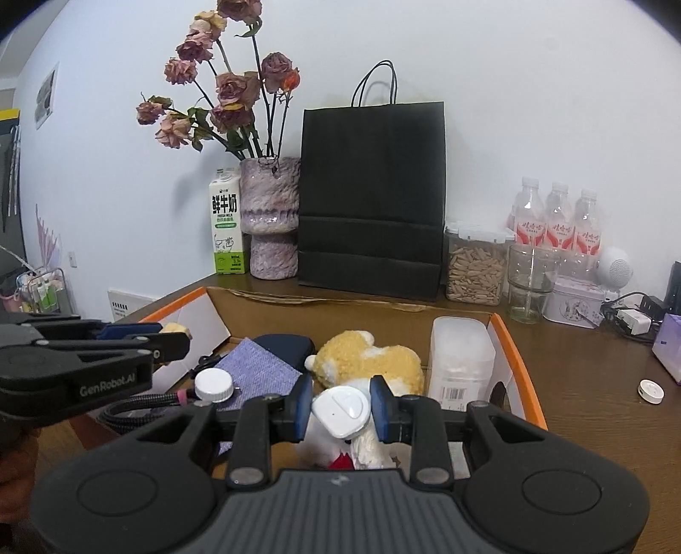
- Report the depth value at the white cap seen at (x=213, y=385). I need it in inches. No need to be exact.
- 9 inches
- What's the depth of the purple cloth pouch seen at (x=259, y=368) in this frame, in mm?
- 266 millimetres
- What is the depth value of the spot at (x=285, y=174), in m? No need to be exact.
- 0.55 metres
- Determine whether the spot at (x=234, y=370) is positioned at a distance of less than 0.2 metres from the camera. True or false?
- False
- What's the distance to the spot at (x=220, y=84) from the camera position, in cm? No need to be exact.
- 40 centimetres
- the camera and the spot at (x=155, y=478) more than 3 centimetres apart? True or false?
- True
